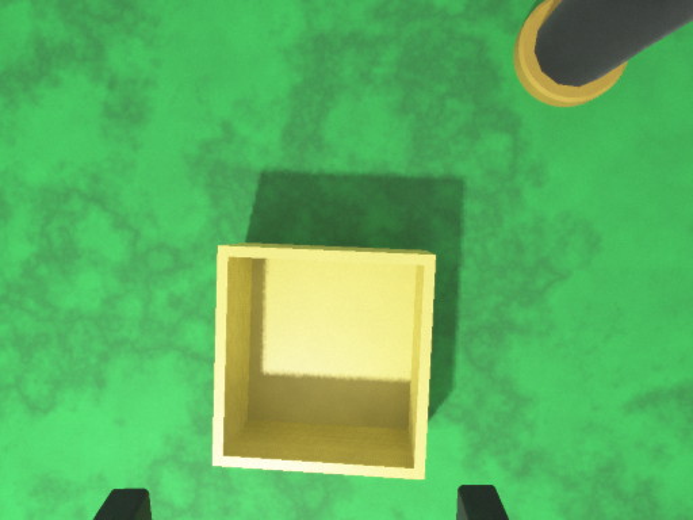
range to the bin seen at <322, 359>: 47.5 cm
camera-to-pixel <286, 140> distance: 46.8 cm
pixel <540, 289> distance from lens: 46.3 cm
